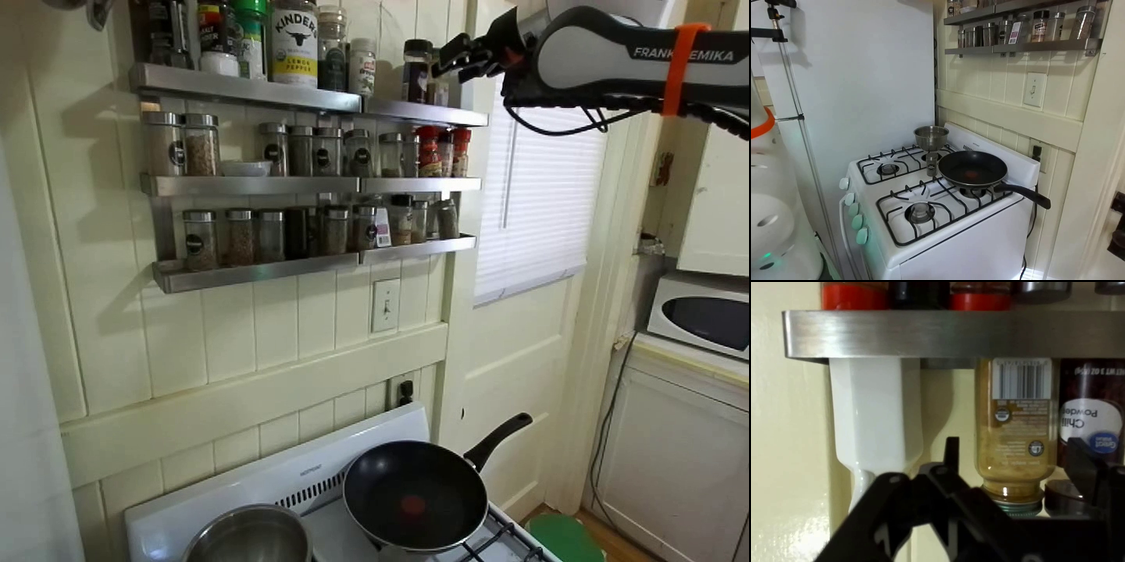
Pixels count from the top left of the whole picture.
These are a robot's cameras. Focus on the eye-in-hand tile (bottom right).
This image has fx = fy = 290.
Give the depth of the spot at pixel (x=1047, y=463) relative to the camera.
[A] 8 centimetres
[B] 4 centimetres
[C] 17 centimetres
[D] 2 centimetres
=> [C] 17 centimetres
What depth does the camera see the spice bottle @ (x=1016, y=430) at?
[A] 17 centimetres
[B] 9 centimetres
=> [A] 17 centimetres
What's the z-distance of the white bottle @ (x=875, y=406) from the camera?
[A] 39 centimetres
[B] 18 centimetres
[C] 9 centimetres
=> [B] 18 centimetres
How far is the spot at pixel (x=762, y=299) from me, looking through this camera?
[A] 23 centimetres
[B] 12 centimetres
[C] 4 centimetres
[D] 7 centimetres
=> [A] 23 centimetres
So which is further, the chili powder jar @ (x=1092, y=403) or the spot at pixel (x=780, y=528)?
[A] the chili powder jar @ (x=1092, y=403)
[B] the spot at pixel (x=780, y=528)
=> [B] the spot at pixel (x=780, y=528)
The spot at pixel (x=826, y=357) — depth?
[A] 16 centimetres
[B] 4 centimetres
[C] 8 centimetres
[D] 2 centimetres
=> [A] 16 centimetres
